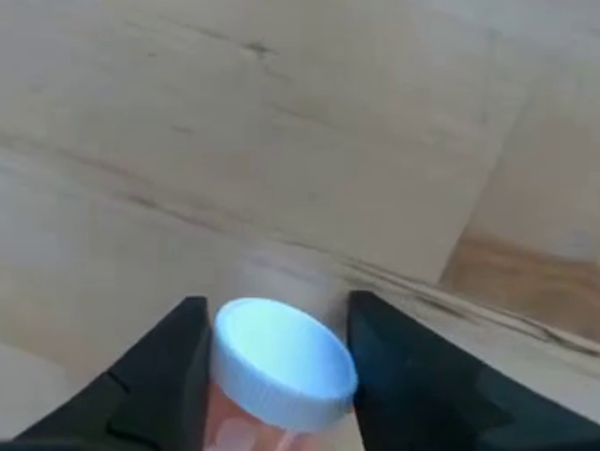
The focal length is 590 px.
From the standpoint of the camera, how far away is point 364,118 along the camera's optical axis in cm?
10.1

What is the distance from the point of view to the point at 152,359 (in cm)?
7.6

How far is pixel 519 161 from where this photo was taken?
104 millimetres

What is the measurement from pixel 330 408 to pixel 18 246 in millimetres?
67

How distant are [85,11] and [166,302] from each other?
2.18 inches

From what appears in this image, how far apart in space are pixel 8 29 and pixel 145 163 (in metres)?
0.033

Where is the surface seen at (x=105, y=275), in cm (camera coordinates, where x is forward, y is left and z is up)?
(11.1, 3.8, -1.0)

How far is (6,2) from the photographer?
95 millimetres

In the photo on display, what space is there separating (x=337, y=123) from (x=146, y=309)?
5.1 cm

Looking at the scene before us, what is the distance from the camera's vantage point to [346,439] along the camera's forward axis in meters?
0.121

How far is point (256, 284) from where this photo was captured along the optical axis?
4.38 inches

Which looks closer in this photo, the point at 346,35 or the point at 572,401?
the point at 346,35

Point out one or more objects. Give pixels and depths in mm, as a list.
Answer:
- rounded white cap (281, 358): 95 mm

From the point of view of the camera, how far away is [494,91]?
10.0cm

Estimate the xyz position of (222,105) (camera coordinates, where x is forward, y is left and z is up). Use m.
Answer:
(0.101, 0.014, 0.021)

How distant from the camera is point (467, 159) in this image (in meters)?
0.103
